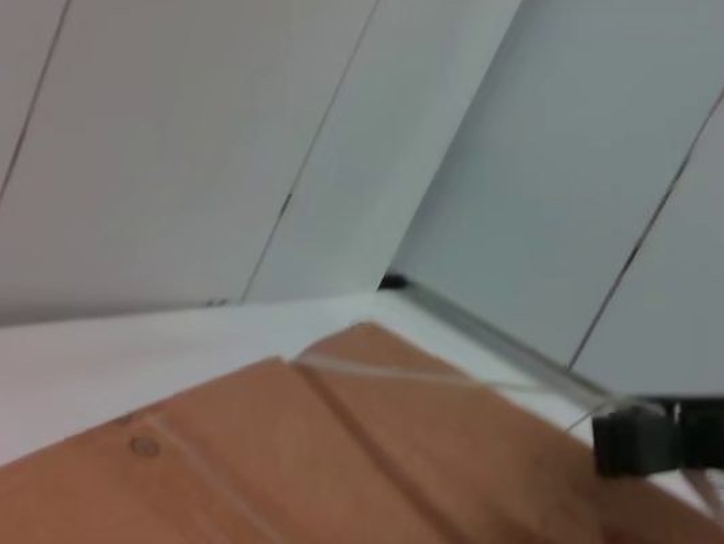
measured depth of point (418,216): 1388 mm
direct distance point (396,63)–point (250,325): 380 mm
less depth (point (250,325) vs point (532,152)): point (250,325)
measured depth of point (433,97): 1182 mm
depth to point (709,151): 1153 mm
